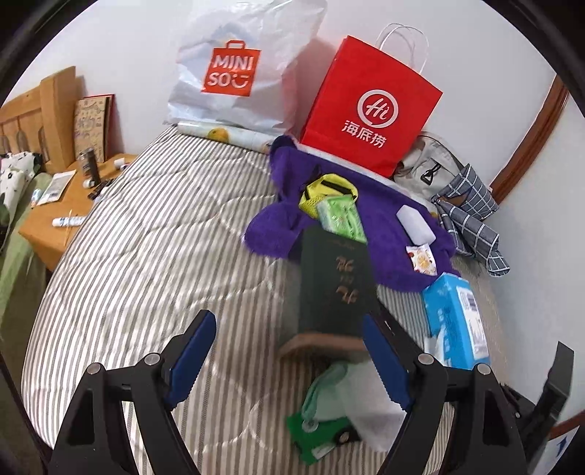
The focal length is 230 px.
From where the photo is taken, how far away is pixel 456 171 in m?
0.42

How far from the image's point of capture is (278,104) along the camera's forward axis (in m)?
0.33

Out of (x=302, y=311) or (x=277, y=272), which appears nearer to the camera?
(x=302, y=311)

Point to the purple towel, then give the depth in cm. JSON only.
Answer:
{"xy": [387, 234], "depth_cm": 36.2}

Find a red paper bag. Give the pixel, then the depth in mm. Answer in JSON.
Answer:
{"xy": [369, 109], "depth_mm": 352}

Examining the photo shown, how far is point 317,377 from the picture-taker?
18.7cm

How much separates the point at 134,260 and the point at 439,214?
0.59 meters

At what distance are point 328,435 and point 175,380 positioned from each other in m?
0.17

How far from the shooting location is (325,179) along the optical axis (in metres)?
0.36

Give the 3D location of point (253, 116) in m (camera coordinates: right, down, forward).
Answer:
(-0.063, -0.242, 0.339)

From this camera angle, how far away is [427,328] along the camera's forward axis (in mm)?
278

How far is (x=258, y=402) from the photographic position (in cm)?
16.5

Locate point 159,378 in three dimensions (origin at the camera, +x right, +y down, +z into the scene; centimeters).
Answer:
(-4.6, 4.4, 6.1)

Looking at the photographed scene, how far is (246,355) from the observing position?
0.614ft

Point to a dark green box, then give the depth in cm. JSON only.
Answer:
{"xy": [335, 281], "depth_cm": 18.7}

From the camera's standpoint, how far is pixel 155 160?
0.954ft

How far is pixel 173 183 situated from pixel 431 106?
0.50 meters

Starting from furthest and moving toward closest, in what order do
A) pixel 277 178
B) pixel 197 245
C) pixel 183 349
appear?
1. pixel 277 178
2. pixel 197 245
3. pixel 183 349

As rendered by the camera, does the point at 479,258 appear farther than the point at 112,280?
Yes

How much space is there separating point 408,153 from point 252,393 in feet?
1.87
